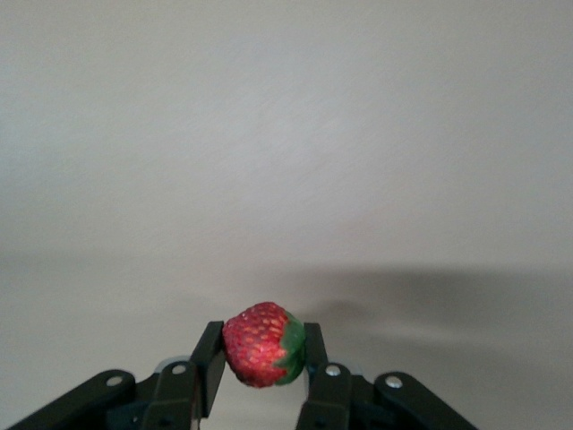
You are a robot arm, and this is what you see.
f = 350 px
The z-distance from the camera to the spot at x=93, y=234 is 24.4 cm.
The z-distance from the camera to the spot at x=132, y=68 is 23.6 cm.
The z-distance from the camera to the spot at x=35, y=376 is 25.6 cm.
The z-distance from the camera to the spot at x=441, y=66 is 20.0 cm.
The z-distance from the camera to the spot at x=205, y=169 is 22.8 cm.
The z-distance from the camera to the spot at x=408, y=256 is 20.6 cm.
